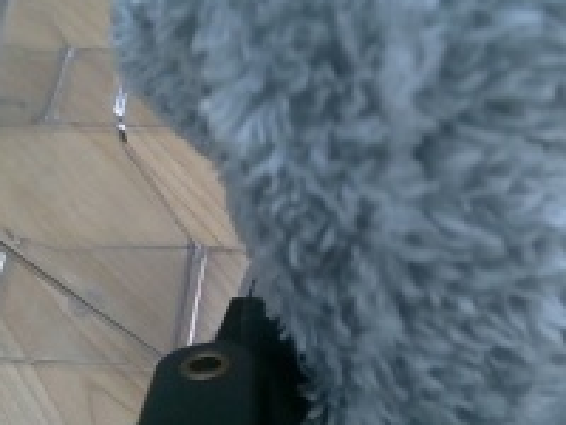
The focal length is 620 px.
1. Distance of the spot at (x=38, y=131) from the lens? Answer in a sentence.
The spot at (x=38, y=131) is at a depth of 282 mm.
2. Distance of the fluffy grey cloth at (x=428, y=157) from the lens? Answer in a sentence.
The fluffy grey cloth at (x=428, y=157) is at a depth of 61 mm.
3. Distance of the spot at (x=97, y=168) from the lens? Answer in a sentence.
The spot at (x=97, y=168) is at a depth of 267 mm.
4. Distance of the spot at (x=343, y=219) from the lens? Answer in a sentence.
The spot at (x=343, y=219) is at a depth of 65 mm.
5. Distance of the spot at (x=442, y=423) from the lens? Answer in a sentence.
The spot at (x=442, y=423) is at a depth of 68 mm.
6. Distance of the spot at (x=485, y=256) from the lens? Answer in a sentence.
The spot at (x=485, y=256) is at a depth of 62 mm.
